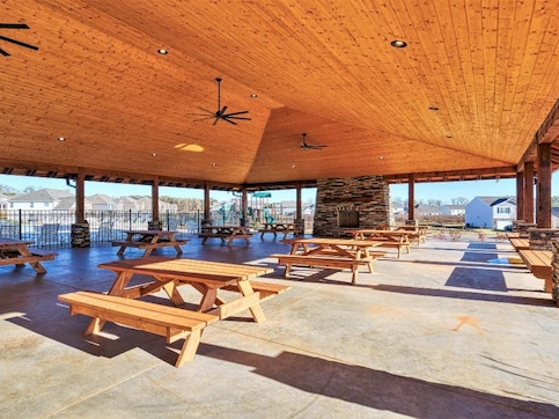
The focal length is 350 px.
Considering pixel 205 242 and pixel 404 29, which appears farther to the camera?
pixel 205 242

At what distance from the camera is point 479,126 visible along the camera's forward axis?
7761mm

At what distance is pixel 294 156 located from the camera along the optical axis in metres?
14.9

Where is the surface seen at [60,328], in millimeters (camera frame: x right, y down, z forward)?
(-2382, 1290, 3755)

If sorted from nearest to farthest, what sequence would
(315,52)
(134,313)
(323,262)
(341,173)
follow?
(134,313)
(315,52)
(323,262)
(341,173)

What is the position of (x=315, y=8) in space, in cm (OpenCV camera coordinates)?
(34, -195, 345)

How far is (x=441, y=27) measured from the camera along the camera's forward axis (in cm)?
345

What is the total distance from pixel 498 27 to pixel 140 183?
15316mm

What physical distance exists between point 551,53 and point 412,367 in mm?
3582

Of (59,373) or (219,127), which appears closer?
(59,373)

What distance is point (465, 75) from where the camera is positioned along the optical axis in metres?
4.72

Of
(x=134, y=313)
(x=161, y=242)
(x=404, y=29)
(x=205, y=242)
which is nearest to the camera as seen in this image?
(x=134, y=313)

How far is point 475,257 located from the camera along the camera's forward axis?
9.70m

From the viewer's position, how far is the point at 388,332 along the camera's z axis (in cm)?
372

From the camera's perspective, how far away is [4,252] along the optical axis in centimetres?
820

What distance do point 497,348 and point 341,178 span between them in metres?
14.8

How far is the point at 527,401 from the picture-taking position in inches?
94.7

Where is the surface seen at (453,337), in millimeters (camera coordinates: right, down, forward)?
(1734, 1282, 3604)

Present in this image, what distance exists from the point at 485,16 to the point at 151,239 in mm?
9687

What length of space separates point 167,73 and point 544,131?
8.04 m

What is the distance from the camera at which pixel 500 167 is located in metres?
14.7

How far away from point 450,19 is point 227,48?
10.6 feet

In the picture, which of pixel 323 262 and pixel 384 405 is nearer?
pixel 384 405
